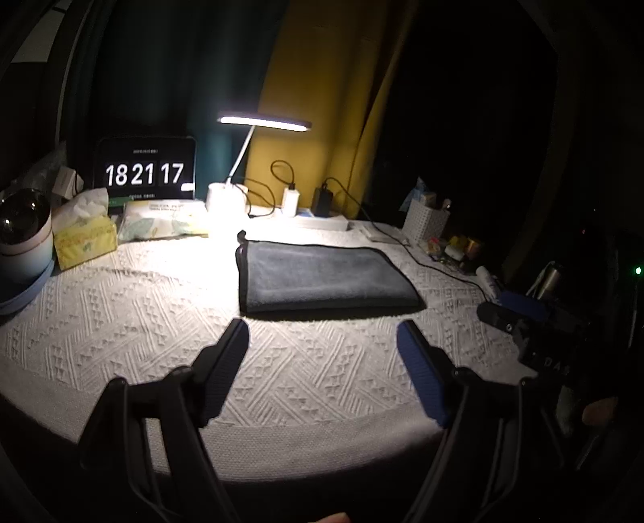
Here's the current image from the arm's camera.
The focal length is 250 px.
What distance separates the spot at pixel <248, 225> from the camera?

52.5 cm

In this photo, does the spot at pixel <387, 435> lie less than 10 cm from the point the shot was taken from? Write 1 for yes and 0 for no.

0

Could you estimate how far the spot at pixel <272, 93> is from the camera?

46.1 cm

